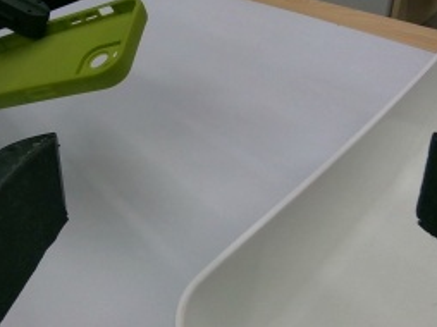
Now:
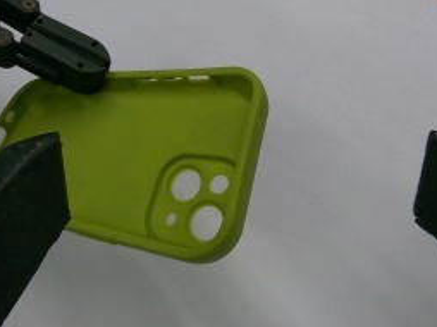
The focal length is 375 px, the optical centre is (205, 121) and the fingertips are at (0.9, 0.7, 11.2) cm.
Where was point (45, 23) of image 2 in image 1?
out of view
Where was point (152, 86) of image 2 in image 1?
[77, 25]
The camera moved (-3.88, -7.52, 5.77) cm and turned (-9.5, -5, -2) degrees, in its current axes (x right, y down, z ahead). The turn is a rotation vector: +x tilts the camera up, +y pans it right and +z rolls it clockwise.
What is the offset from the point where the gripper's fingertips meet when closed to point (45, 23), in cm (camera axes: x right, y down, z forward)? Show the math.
Same point in image 1: out of view, so can't triangulate
Estimated depth ≈ 18.0 cm
Right of the camera = (x - centre x) · depth / focal length = (45 - 205) · 18.0 / 375 = -7.7 cm
Down from the camera = (y - centre y) · depth / focal length = (23 - 121) · 18.0 / 375 = -4.7 cm
Offset = (right, down, depth) - fingertips = (-7.7, -4.7, 18.0) - (0.9, 0.7, 11.2) = (-8.6, -5.4, 6.8) cm
Would closing now pinch that exact spot? no
